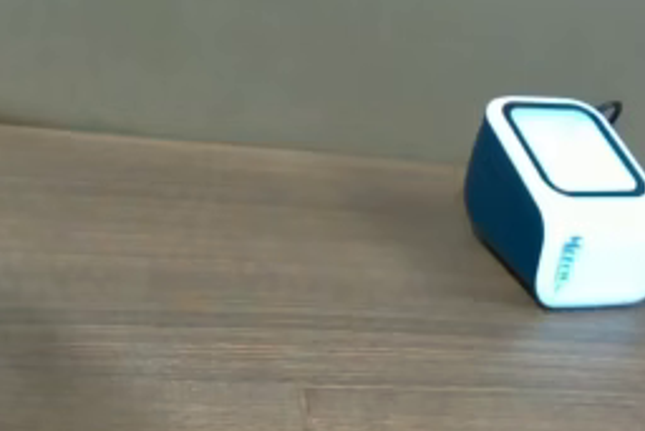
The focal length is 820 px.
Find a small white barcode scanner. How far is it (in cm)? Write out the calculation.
Pixel: (565, 202)
Edge pixels: (489, 106), (632, 302)
Span in pixels = sqrt((632 - 489)^2 + (302 - 106)^2) = 243 px
Physical span: about 14.3 cm
Depth = focal length * physical span / span in pixels = 820 * 14.3 / 243 = 48.3 cm
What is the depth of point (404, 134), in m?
0.64
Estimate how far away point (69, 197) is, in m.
0.52
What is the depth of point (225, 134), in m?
0.63
